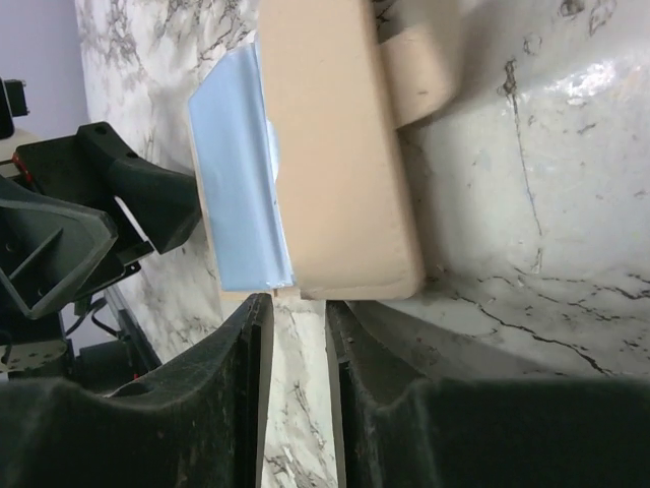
1. Determine whether pixel (40, 301) is located at a distance greater than 30 cm from the camera.
nope
2. For this image, determine the depth of pixel (439, 109). In cm, please. Number only.
10.9
3. Along the camera's optical axis, how much farther is pixel (179, 276) than pixel (392, 279)? In cm, please. Number only.
21.8
4. Is pixel (35, 124) farther from the camera than pixel (169, 370), or is it the other way around?
pixel (35, 124)
5. How distant is pixel (169, 370) from pixel (35, 124)? In cm, please. Number only.
74.6
6. the depth at pixel (165, 142)? In cm, please. Number only.
31.6
